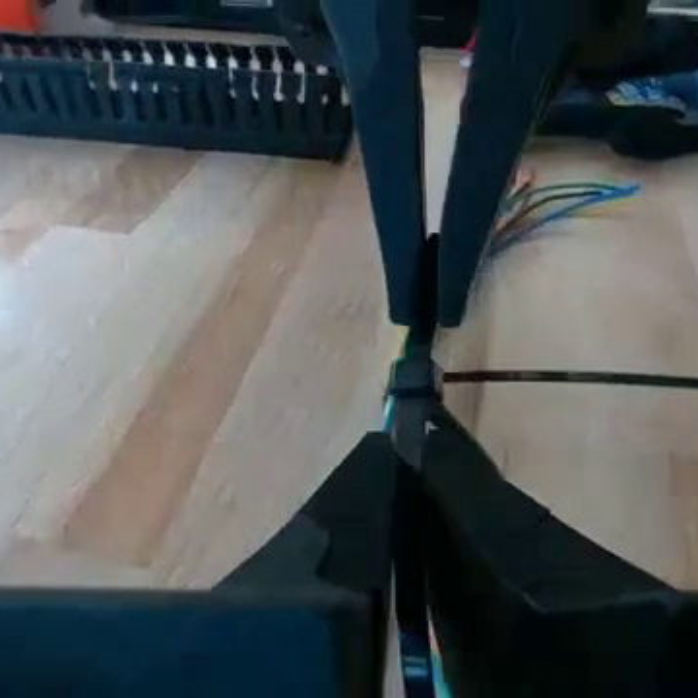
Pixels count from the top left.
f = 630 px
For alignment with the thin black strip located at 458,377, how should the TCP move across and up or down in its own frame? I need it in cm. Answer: 3.4 cm to the right, then 3.3 cm down
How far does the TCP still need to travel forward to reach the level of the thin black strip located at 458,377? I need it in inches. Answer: 4.8 in
